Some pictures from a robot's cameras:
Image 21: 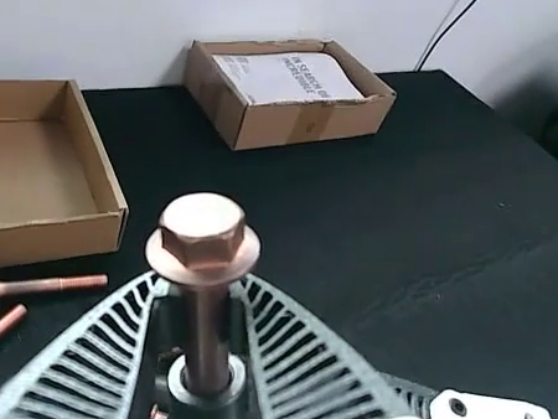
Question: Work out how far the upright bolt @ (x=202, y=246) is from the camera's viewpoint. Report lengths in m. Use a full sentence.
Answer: The camera's distance to the upright bolt @ (x=202, y=246) comes out to 0.106m.

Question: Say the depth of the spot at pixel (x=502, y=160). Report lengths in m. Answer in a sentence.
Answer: The spot at pixel (x=502, y=160) lies at roughly 0.656m from the camera.

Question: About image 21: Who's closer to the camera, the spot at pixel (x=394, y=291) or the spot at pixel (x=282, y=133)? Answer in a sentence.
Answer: When the spot at pixel (x=394, y=291) and the spot at pixel (x=282, y=133) are compared by distance to the camera, the closer is the spot at pixel (x=394, y=291).

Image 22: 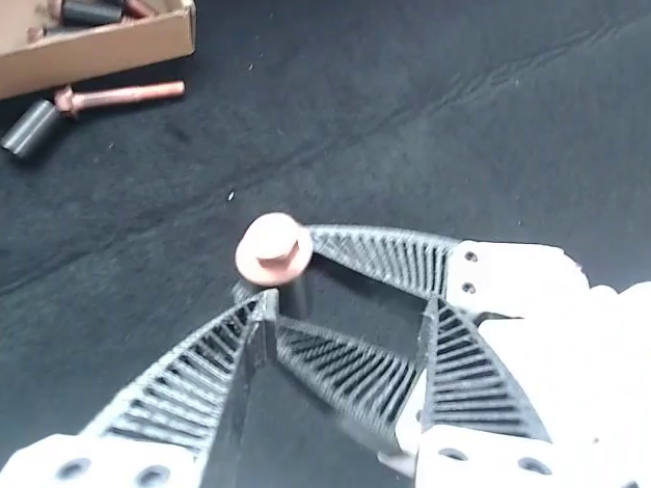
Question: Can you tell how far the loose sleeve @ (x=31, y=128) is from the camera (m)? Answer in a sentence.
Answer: From the viewpoint of this photo, the loose sleeve @ (x=31, y=128) is 0.274m away.

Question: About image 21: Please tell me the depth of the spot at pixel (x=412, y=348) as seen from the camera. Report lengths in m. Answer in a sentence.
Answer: In camera coordinates, the spot at pixel (x=412, y=348) has a depth of 0.402m.

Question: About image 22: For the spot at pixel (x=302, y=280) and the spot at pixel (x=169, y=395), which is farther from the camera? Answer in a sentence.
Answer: Of the pair the spot at pixel (x=302, y=280) and the spot at pixel (x=169, y=395), the one farther out is the spot at pixel (x=302, y=280).

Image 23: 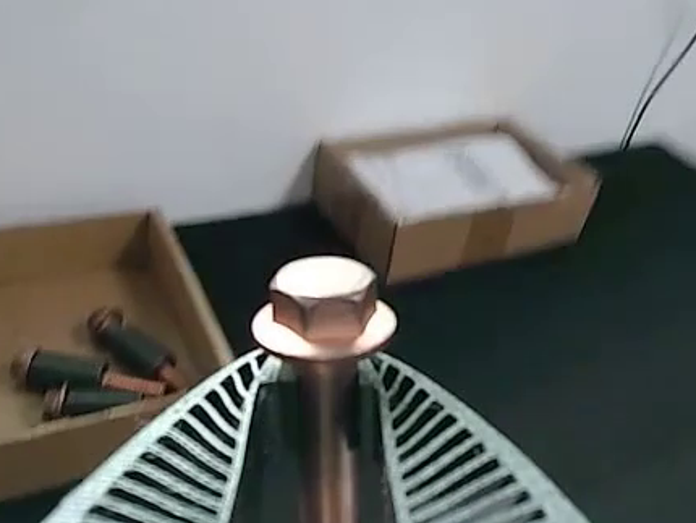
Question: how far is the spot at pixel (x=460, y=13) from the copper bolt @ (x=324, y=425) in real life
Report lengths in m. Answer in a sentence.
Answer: The real-world distance between the copper bolt @ (x=324, y=425) and the spot at pixel (x=460, y=13) is approximately 0.461m.

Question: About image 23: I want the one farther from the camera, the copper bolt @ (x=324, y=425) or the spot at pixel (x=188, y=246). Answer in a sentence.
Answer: Of the copper bolt @ (x=324, y=425) and the spot at pixel (x=188, y=246), the more remote from the camera is the spot at pixel (x=188, y=246).

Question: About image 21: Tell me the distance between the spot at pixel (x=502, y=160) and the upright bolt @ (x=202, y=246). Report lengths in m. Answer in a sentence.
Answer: The estimated distance from the upright bolt @ (x=202, y=246) to the spot at pixel (x=502, y=160) is 0.618m.

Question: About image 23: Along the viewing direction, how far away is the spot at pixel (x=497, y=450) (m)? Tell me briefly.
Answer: The spot at pixel (x=497, y=450) sits 0.096m from the camera.

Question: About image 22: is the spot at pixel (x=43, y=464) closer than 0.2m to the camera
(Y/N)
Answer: Y

